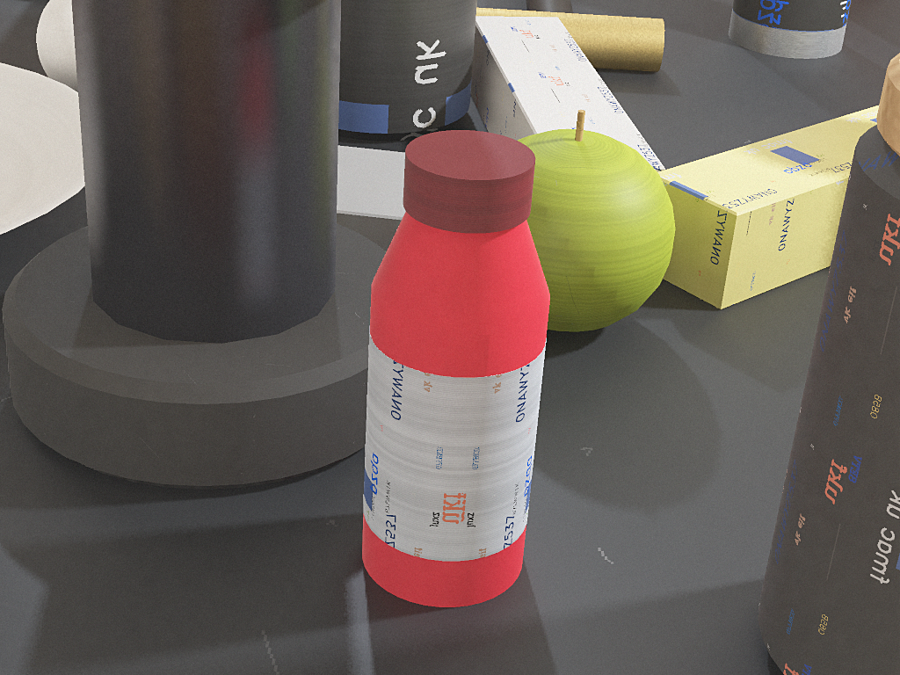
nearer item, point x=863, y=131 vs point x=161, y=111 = Point x=161, y=111
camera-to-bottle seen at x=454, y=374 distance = 334 mm
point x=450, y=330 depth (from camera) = 328 mm
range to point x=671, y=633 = 364 mm
